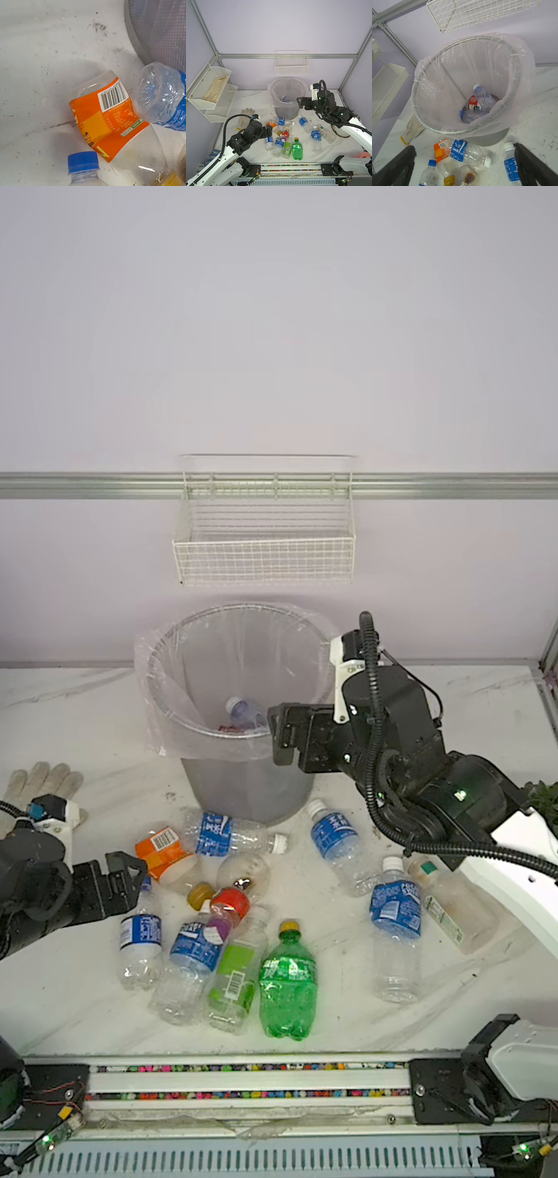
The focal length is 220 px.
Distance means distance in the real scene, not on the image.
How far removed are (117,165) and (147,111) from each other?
0.213 feet

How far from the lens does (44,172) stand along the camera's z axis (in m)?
0.245

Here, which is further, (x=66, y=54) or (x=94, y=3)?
(x=94, y=3)

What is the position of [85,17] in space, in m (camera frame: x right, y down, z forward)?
(-0.005, -0.091, 0.321)

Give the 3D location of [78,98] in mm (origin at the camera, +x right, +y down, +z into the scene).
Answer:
(-12, 7, 235)

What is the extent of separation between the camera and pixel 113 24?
0.328 m

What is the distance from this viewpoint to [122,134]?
9.42 inches

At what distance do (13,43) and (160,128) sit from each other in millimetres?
201

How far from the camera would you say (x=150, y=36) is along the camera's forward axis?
284 mm

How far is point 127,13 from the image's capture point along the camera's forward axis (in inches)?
13.05

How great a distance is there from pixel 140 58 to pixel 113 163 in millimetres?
154

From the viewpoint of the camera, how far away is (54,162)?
0.249 meters

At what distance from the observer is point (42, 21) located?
30.4 centimetres

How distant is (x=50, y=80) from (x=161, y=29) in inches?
5.52

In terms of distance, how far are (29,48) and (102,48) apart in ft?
0.288

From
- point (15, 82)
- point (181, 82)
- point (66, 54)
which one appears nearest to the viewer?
point (181, 82)

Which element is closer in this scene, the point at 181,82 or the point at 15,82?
the point at 181,82

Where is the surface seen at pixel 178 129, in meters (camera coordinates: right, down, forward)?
(0.101, 0.040, 0.248)

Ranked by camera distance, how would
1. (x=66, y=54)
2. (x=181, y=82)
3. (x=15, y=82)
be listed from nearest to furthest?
(x=181, y=82) < (x=15, y=82) < (x=66, y=54)

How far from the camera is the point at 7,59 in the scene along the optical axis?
0.915ft

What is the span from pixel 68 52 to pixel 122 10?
4.21 inches

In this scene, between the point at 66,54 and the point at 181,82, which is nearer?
the point at 181,82

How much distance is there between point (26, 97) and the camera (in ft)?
0.879
